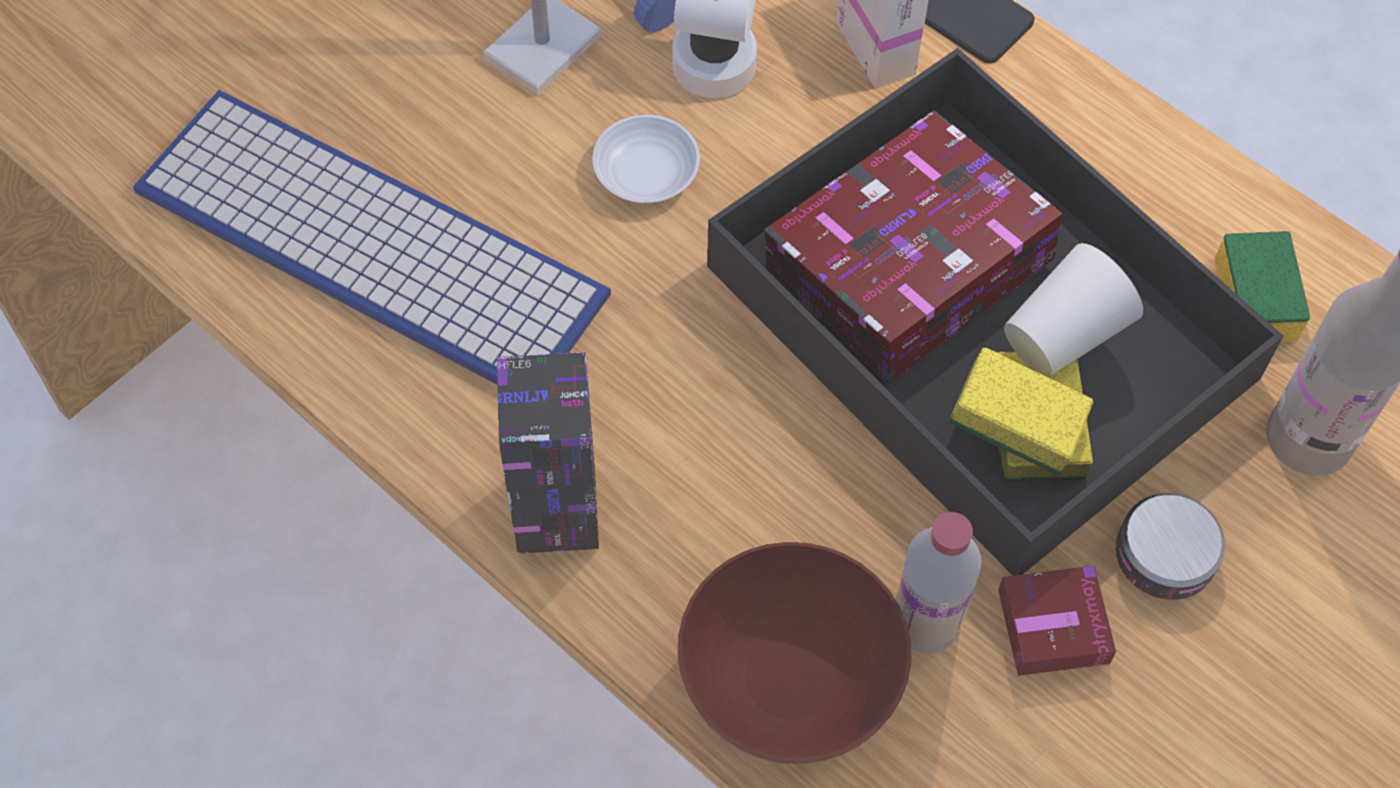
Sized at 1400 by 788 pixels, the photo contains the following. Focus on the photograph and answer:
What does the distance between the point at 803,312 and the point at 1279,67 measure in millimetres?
1599

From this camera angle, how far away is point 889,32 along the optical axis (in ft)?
5.930

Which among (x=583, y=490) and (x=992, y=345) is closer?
(x=583, y=490)

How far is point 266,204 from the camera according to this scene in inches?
70.26

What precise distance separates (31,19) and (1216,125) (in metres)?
1.753

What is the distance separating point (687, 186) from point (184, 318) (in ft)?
3.800

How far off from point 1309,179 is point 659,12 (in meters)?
1.373

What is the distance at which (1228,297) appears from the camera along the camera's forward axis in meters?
1.683

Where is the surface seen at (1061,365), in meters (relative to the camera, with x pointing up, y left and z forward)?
(0.024, -0.304, 1.654)

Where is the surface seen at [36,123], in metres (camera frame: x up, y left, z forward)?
(0.254, 0.624, 1.847)

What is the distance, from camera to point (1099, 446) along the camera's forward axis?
1.689 meters

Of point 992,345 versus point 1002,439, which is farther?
point 992,345

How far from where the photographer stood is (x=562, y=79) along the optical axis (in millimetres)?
1879

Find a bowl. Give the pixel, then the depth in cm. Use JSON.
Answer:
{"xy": [794, 652], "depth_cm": 159.3}

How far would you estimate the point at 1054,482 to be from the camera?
65.81 inches

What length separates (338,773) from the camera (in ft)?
7.990

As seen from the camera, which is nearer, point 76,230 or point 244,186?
point 244,186

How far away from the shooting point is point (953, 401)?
5.606ft
